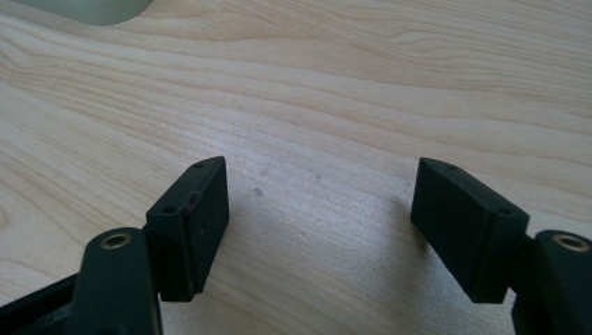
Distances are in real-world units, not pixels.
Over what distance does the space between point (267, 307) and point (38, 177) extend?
98 millimetres

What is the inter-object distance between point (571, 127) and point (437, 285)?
0.09m

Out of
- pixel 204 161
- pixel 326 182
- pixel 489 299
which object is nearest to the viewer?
pixel 489 299

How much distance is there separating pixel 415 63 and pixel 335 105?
46 millimetres

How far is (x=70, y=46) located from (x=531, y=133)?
0.695ft

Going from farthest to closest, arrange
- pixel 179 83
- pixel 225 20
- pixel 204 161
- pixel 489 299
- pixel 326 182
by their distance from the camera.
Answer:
1. pixel 225 20
2. pixel 179 83
3. pixel 326 182
4. pixel 204 161
5. pixel 489 299

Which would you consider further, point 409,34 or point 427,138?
point 409,34

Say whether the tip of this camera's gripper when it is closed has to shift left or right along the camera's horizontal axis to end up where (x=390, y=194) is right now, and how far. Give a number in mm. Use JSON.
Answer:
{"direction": "right", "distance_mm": 25}

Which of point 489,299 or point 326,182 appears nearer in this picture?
point 489,299

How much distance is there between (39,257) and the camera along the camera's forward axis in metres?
0.10

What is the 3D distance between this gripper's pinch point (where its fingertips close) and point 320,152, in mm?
13

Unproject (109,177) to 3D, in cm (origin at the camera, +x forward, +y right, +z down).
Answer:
(11.2, -6.9, 0.4)

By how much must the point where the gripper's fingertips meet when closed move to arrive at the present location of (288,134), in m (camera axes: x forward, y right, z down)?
(0.009, -0.012, -0.020)

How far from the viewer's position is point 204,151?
11.8 cm

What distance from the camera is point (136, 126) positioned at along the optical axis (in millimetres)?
124

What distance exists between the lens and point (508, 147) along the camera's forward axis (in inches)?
4.66

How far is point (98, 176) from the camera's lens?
0.11 meters

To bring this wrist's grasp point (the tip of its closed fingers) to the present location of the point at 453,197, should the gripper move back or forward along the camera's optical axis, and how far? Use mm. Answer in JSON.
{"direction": "back", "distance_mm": 39}

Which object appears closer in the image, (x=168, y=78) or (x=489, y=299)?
(x=489, y=299)

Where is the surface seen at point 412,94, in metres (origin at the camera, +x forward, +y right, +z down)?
(0.132, 0.051, -0.032)

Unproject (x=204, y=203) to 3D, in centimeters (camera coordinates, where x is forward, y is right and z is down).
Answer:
(7.3, -2.2, 0.9)

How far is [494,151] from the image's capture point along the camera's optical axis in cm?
11.8

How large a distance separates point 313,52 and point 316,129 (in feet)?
0.15

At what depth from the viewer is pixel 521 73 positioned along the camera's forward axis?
0.453 ft

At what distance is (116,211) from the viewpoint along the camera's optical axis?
10.6cm

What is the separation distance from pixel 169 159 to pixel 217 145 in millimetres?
19

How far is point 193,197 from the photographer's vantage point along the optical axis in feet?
0.23
